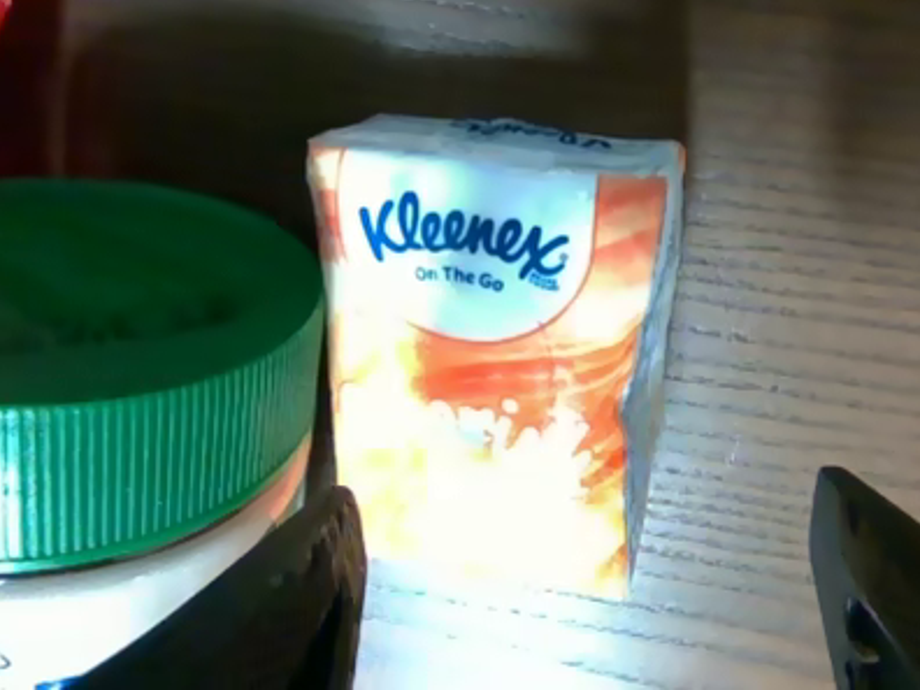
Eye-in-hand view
If this shot were displayed mirrored, like a selfie preview, is the small orange-and-white Kleenex tissue pack at pixel <496, 354> on the right or left of the green-lidded jar at pixel <54, 400>?
A) right B) left
-> B) left
If the green-lidded jar at pixel <54, 400> were packed so it is in the same image column as the small orange-and-white Kleenex tissue pack at pixel <496, 354>, would that mean pushing it right?
A) no B) yes
-> B) yes
